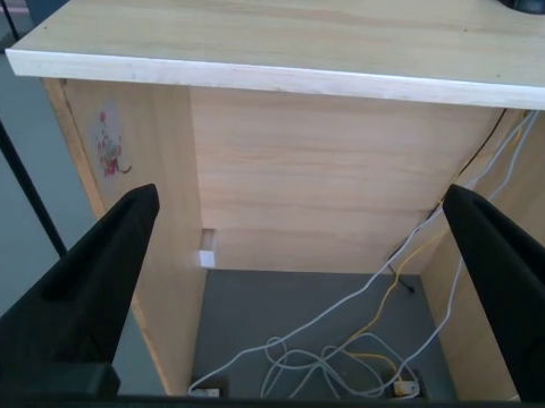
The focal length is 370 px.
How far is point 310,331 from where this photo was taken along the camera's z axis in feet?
3.622

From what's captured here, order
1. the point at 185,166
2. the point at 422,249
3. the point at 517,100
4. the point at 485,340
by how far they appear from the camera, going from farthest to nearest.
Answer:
1. the point at 422,249
2. the point at 485,340
3. the point at 185,166
4. the point at 517,100

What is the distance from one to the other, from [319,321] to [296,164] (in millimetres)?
504

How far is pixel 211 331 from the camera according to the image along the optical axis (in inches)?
42.54

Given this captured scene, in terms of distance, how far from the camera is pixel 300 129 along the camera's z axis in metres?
0.853

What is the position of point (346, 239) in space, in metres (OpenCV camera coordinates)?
(0.229, 0.113, 1.137)

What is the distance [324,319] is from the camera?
1.130 meters

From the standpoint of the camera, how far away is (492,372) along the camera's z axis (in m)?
0.891

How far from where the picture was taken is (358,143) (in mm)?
881

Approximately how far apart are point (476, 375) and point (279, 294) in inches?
22.70

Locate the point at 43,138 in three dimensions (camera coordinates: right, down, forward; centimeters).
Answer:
(-104.3, -29.7, 170.5)

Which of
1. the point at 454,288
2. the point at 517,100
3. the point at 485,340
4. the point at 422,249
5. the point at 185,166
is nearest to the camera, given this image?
the point at 517,100

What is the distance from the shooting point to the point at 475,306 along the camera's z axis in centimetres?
95.7

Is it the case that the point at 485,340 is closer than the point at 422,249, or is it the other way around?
the point at 485,340

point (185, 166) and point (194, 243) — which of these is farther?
point (194, 243)

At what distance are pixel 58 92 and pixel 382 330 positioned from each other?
108.1 centimetres

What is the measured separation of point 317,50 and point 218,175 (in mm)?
696

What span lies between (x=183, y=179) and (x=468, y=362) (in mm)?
886

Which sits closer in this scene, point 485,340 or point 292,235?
point 485,340

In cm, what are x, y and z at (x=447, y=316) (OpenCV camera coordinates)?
(51.6, 33.4, 107.7)

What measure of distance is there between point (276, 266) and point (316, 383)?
0.375 meters

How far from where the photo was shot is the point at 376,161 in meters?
0.920

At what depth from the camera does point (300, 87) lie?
25.9cm
